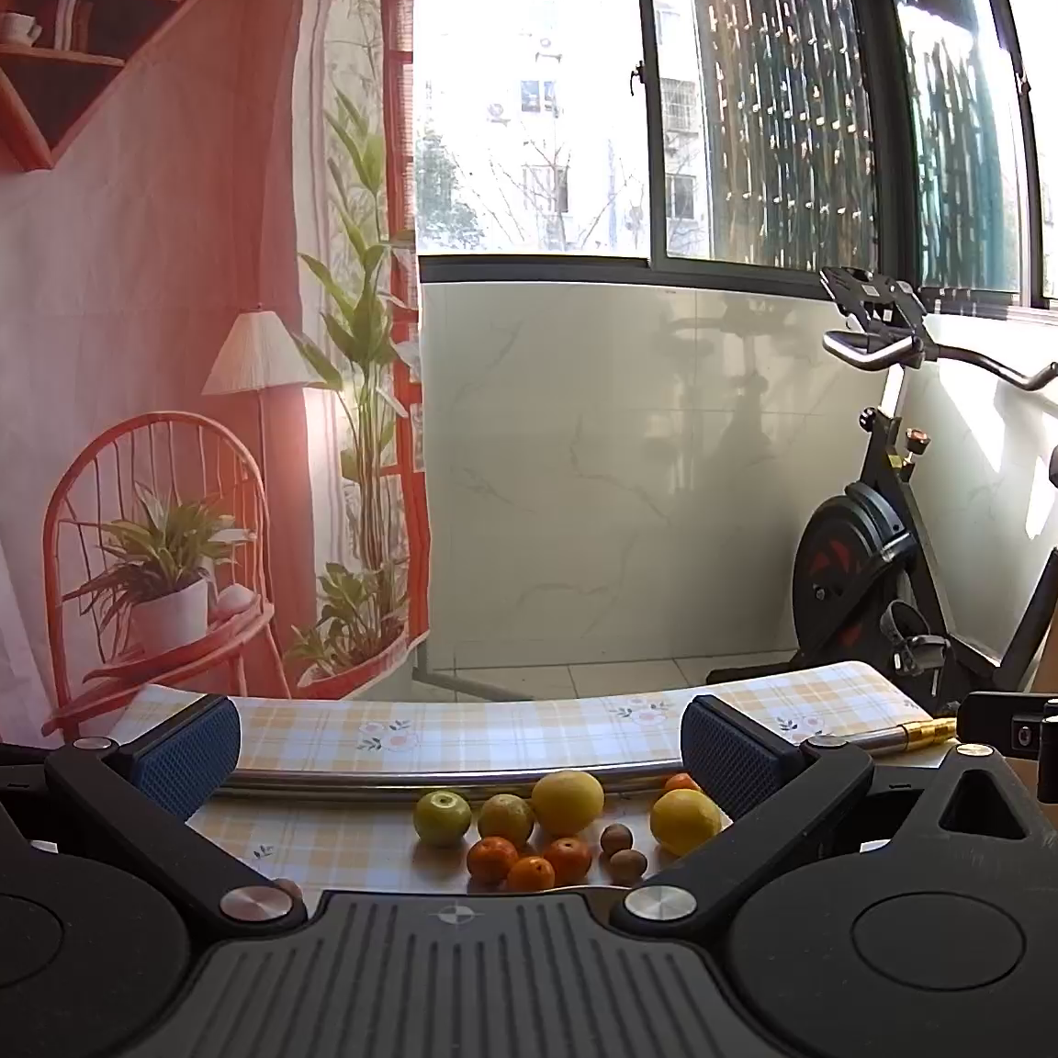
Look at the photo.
which nearer the exercise bike at <865, 587> or the green fruit at <442, 816>	the green fruit
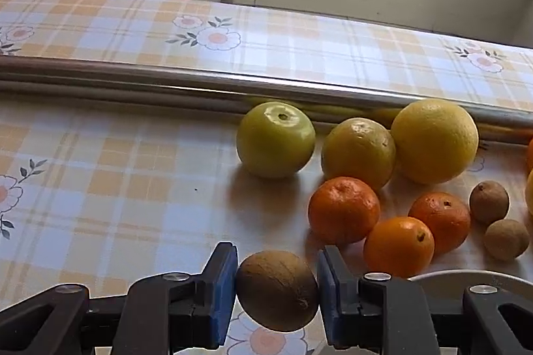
which nearer the brown kiwi at <277, 289> or the green apple at <274, 136>	the brown kiwi
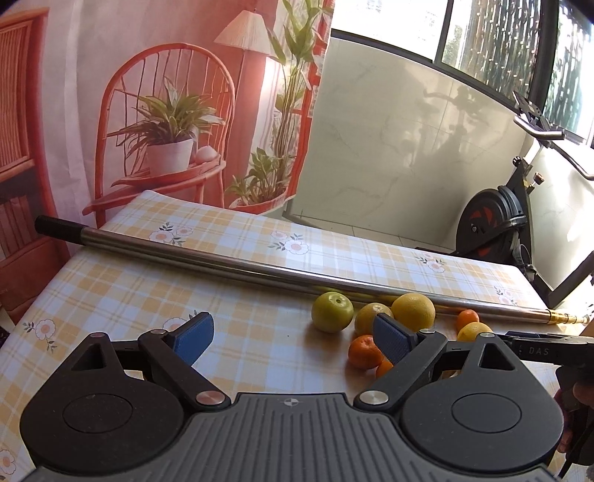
which nearer the exercise bike at <493, 231> or the green apple at <333, 310>	the green apple
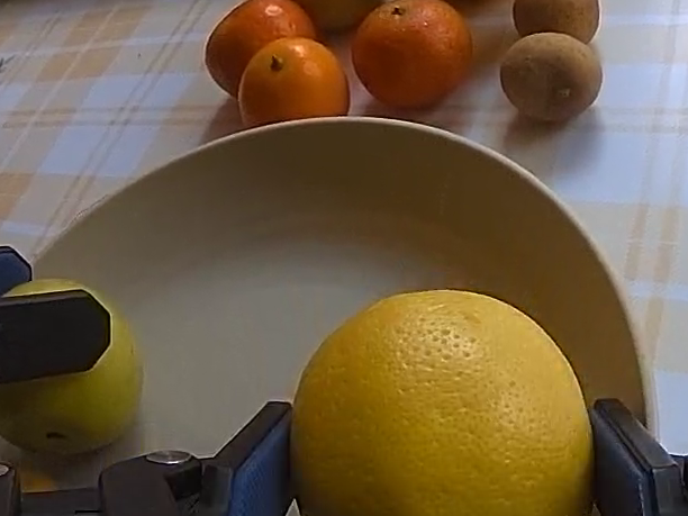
which nearer the kiwi at <548, 72> or the big lemon at <441, 447>	the big lemon
